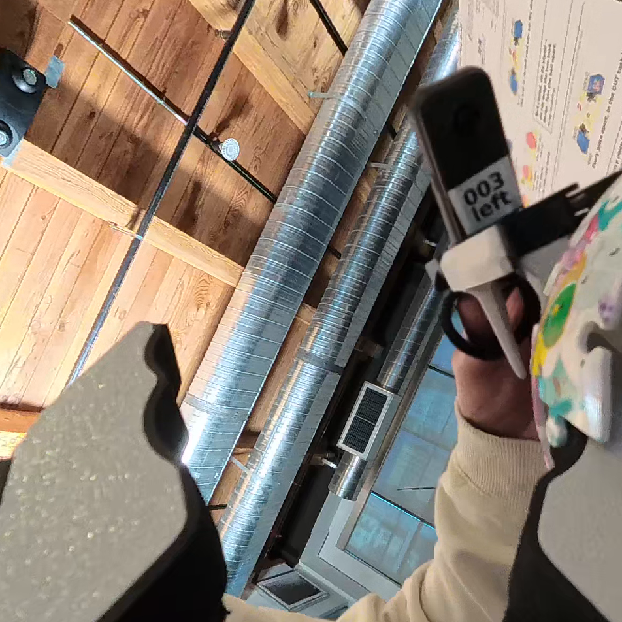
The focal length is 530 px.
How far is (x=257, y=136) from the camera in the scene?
371.1 cm

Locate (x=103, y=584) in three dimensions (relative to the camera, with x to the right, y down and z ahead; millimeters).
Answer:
(-25, 34, 65)

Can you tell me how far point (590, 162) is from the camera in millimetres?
498

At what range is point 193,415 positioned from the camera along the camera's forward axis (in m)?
3.27

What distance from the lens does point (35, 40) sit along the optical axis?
2.02m

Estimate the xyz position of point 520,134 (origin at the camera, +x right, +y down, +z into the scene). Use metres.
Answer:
(0.241, -0.197, 0.601)

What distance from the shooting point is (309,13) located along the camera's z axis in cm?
372.7

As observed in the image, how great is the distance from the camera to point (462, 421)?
31.2cm

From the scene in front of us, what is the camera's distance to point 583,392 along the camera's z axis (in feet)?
0.28

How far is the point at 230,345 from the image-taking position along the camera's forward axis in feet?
10.73

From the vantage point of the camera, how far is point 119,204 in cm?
272.7
